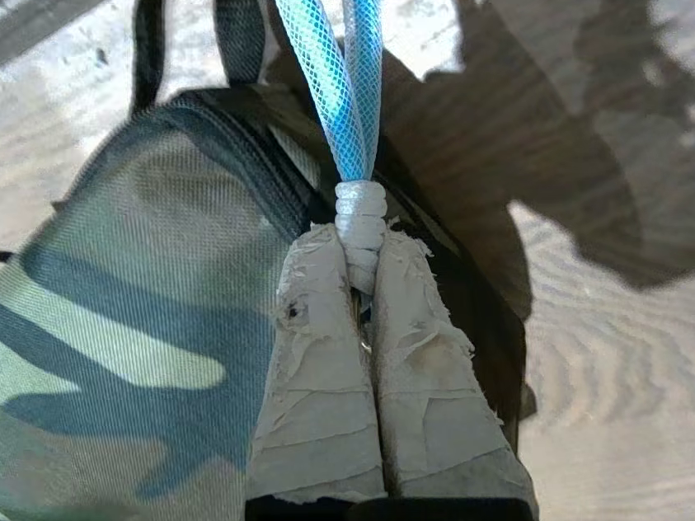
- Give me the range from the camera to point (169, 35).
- Approx. 0.300 m.
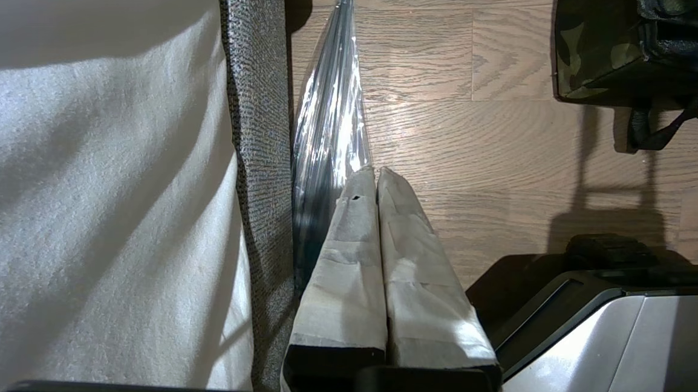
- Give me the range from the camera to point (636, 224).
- Approx. 0.615 m.
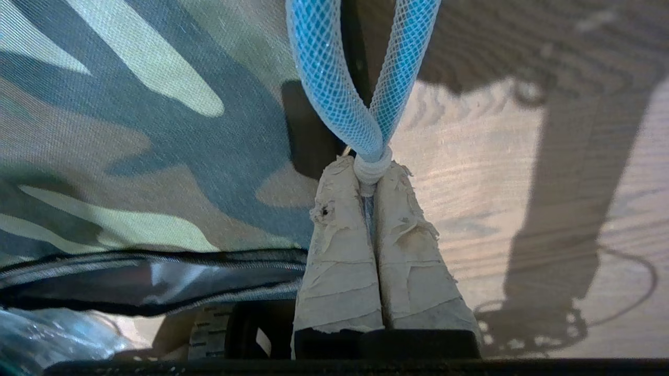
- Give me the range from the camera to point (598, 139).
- Approx. 0.355 m.
